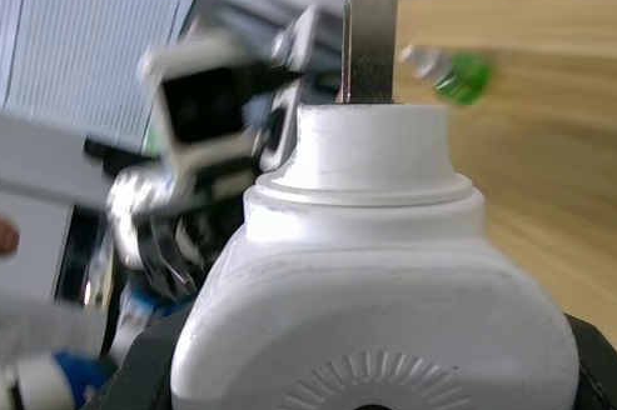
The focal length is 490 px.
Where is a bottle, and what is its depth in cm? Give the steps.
Pixel: (374, 378)
Opposite edges: (182, 334), (571, 334)
Size in pixels = 571 − 182 = 389 px
Real size ≈ 5.3 cm
Depth = focal length × real size / size in pixels = 490 × 5.3 / 389 = 6.7 cm
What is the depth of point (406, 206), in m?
0.066
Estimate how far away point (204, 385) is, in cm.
6.4
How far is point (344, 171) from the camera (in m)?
0.066
